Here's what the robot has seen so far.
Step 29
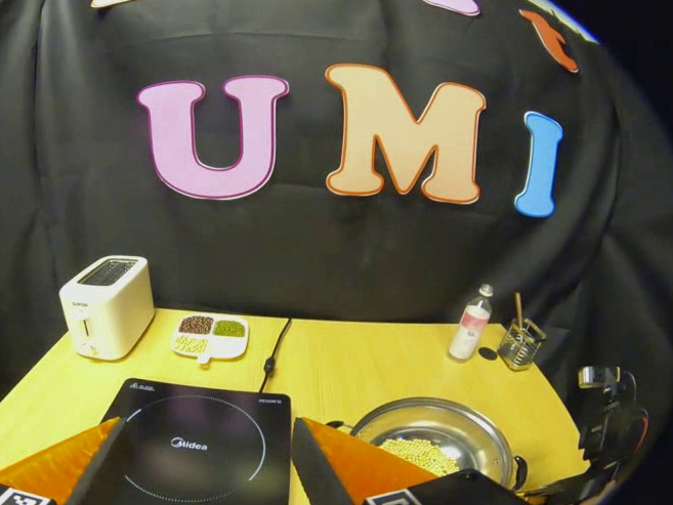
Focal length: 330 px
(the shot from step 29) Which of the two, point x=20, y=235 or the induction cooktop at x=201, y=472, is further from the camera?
The more distant is point x=20, y=235.
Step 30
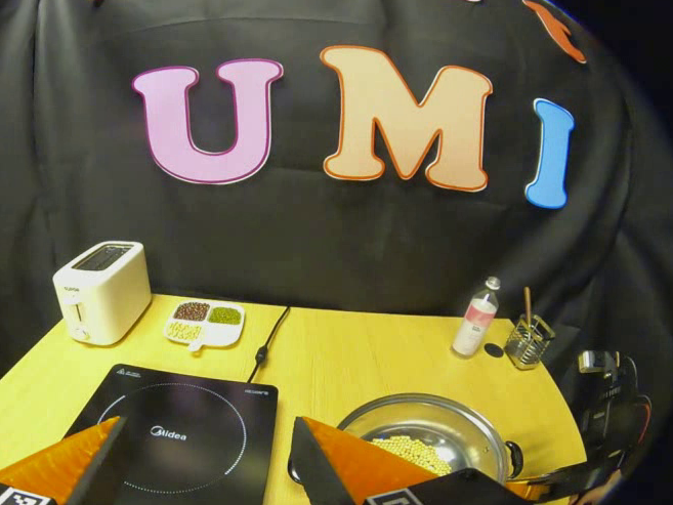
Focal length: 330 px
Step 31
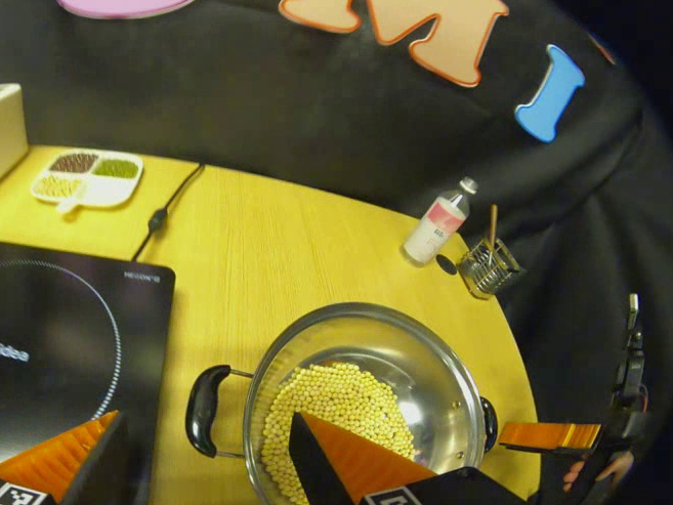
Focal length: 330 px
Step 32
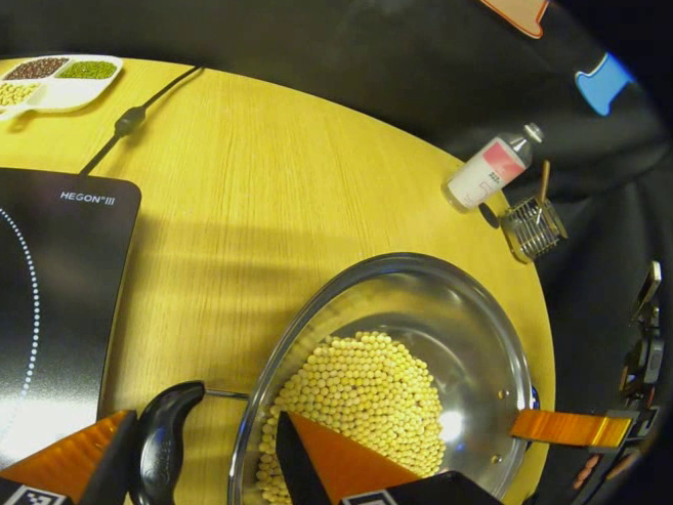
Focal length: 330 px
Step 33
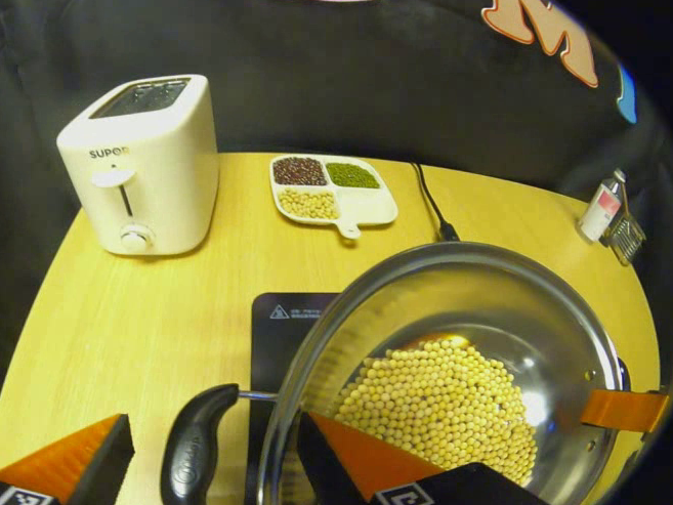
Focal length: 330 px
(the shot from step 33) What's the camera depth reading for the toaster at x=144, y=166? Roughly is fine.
Around 9 inches.
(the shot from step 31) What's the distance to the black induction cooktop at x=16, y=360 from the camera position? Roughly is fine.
5 inches or so.
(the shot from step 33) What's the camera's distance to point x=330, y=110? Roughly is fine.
Close to 17 inches.
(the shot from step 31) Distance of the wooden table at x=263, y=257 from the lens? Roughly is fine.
Approximately 16 inches.
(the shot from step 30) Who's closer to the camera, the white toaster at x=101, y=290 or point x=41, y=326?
The nearer one is the white toaster at x=101, y=290.
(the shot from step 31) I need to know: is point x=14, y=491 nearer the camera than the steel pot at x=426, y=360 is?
yes
